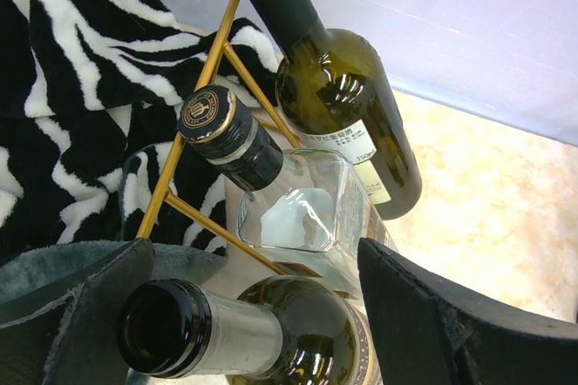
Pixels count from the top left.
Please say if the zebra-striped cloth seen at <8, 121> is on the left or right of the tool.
Left, no doubt.
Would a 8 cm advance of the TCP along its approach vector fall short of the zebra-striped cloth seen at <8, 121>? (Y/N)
Y
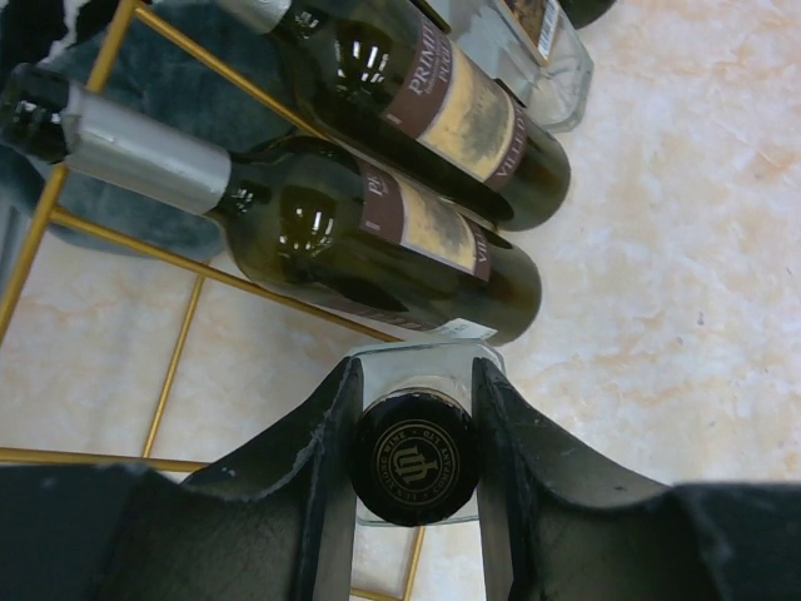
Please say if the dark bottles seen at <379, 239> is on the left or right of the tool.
Left, no doubt.
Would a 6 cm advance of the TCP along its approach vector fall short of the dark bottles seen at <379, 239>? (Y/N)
Y
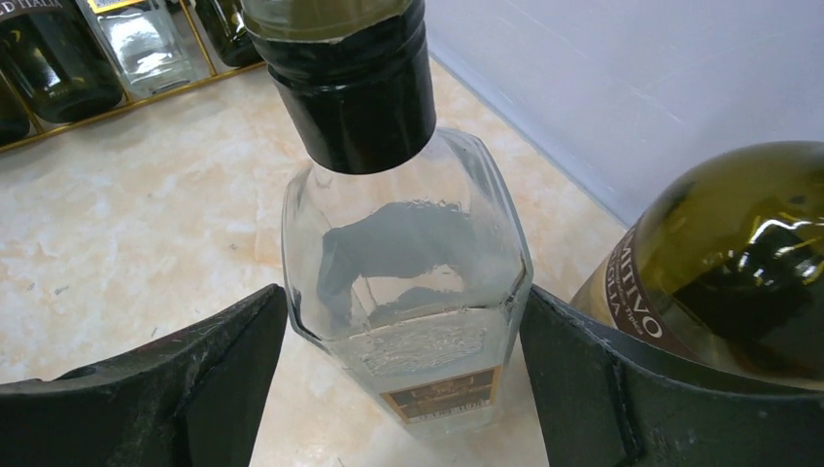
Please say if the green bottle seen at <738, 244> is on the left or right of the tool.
Right, no doubt.
